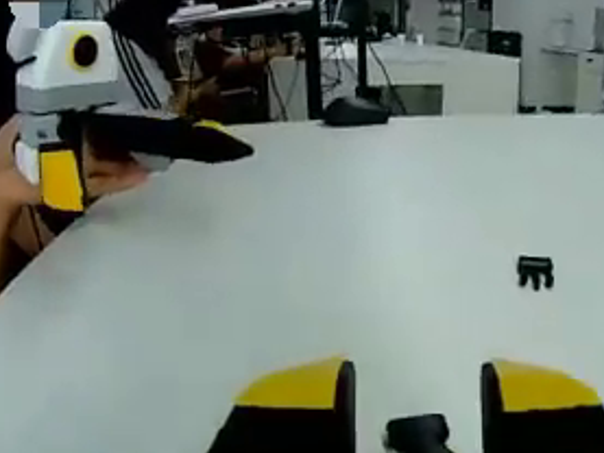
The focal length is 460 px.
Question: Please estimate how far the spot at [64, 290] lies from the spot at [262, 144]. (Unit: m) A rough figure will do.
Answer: Estimated: 0.35 meters.

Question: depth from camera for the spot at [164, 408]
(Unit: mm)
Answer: Around 177 millimeters.

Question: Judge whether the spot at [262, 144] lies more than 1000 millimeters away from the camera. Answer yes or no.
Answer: no

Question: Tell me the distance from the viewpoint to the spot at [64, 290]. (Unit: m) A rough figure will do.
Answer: Its depth is about 0.26 meters.

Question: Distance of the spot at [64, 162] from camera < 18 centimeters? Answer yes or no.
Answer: no

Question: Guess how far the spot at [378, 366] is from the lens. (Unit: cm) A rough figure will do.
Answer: Estimated at 20 centimeters.

